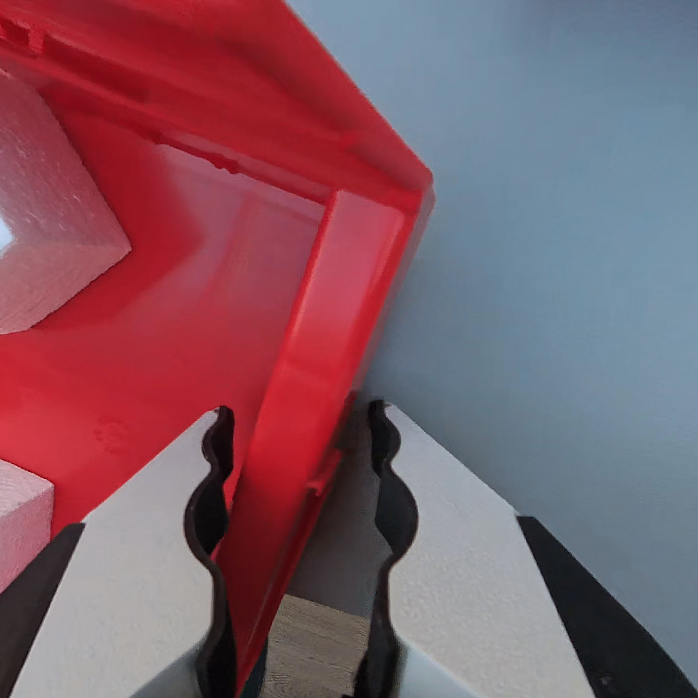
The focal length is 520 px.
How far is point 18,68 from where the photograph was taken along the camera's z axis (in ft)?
0.427

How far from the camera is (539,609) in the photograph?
0.072 m

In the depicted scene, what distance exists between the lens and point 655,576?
0.147 metres

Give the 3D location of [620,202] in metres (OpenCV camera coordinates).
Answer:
(0.062, -0.030, 0.138)

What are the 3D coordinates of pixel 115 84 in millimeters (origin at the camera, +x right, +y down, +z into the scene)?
(-45, -47, 108)

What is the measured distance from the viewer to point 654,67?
0.133 meters

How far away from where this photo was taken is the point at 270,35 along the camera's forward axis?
0.062 metres

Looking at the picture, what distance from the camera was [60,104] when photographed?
0.152 metres

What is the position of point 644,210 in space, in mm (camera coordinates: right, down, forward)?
(67, -28, 137)

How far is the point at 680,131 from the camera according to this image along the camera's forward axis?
134 millimetres

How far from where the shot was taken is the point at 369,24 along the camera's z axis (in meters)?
0.142

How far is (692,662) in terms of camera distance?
0.487ft
